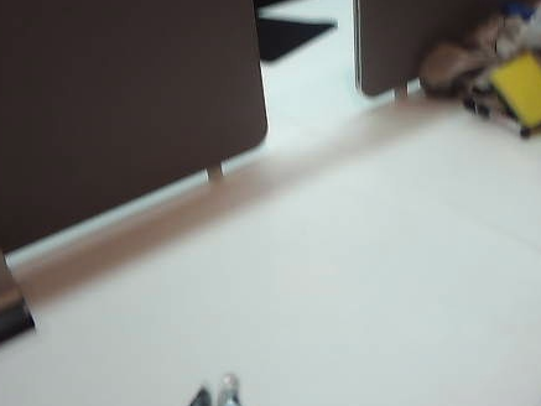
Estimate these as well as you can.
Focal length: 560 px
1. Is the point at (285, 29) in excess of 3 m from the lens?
nope
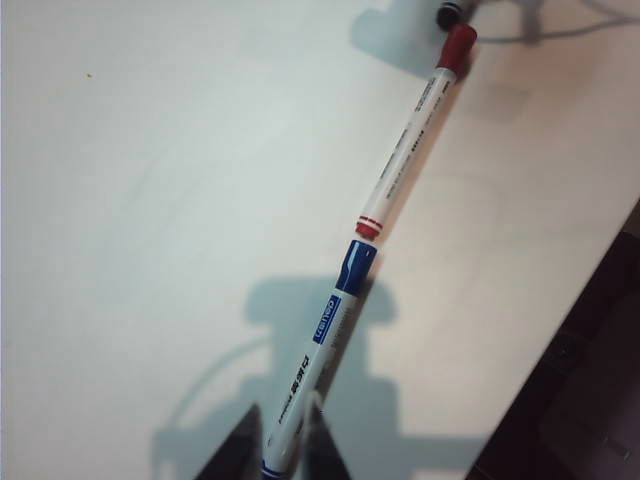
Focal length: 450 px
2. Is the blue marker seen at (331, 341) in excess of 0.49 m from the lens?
nope
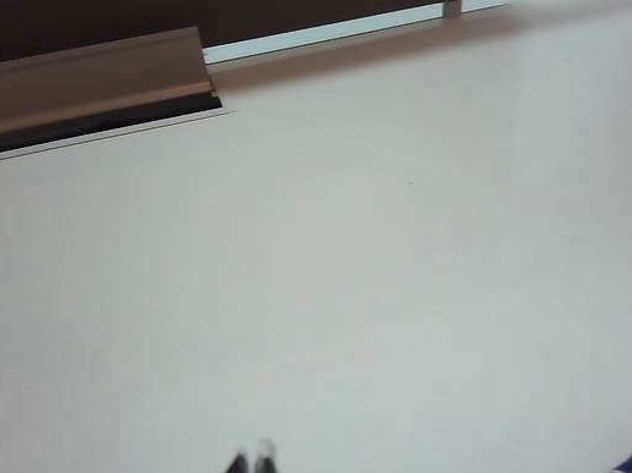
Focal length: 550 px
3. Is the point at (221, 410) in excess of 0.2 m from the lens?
yep
